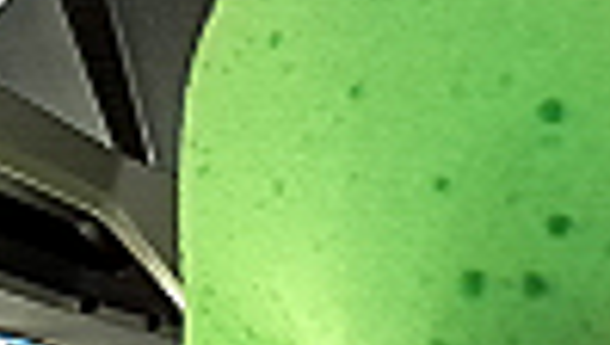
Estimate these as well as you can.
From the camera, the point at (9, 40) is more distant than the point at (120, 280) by 23.4 cm.
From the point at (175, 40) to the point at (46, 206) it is 21.8 cm.
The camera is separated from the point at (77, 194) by 23.4 cm.
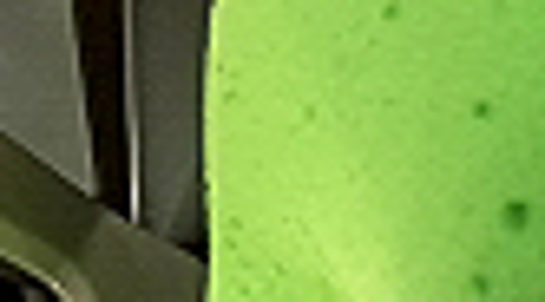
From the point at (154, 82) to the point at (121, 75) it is 2.8 cm.
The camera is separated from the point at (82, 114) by 41.6 cm.
